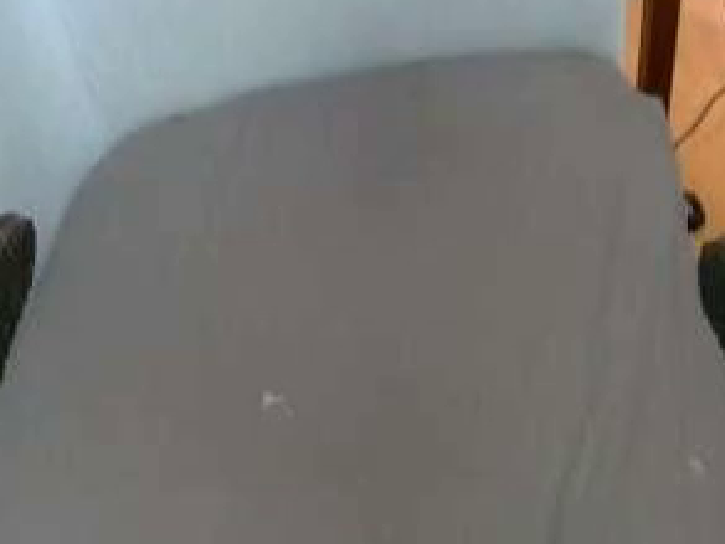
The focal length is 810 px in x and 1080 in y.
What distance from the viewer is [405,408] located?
0.568 m

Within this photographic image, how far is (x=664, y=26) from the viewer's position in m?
1.050

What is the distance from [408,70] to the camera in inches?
32.12

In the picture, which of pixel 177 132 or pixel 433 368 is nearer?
pixel 433 368

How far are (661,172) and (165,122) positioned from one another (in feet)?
1.654

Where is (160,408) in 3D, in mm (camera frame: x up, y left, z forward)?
(-79, 159, 621)

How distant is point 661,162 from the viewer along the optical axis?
68.8cm

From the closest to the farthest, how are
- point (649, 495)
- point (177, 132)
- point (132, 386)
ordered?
point (649, 495) → point (132, 386) → point (177, 132)

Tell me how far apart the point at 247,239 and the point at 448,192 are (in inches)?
7.07

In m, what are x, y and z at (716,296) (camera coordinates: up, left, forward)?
(-0.003, -0.054, 0.129)

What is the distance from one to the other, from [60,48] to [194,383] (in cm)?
37.0

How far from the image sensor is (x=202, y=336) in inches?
25.88

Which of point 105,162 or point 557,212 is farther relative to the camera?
point 105,162

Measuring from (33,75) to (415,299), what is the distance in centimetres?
44.9

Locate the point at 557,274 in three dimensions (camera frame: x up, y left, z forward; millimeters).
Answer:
(-1, -143, 618)

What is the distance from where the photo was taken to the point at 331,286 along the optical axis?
0.654 m

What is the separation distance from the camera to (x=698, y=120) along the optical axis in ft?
4.528

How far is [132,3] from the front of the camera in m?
0.819

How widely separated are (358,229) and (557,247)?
0.533 ft

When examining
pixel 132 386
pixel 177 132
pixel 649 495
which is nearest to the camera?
pixel 649 495

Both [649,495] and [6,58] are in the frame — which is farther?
[6,58]

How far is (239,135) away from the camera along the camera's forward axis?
0.819 m

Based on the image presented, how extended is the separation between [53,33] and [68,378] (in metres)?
0.304
